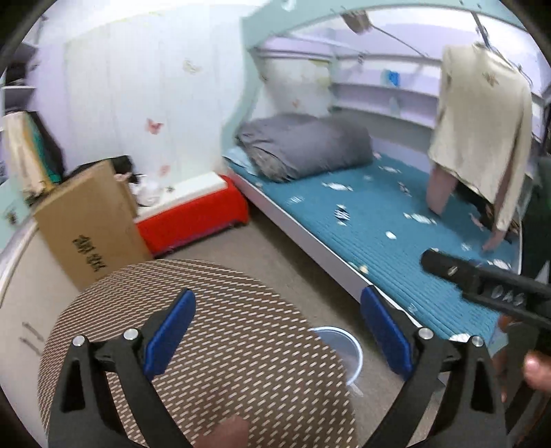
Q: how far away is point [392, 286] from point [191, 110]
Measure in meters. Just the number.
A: 1.623
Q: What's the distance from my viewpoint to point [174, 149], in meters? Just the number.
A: 1.383
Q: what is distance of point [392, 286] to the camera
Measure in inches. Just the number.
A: 23.6
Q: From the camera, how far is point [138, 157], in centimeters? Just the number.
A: 125.2
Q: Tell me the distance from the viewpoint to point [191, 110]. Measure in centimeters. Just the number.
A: 129.4
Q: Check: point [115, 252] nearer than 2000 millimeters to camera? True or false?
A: true
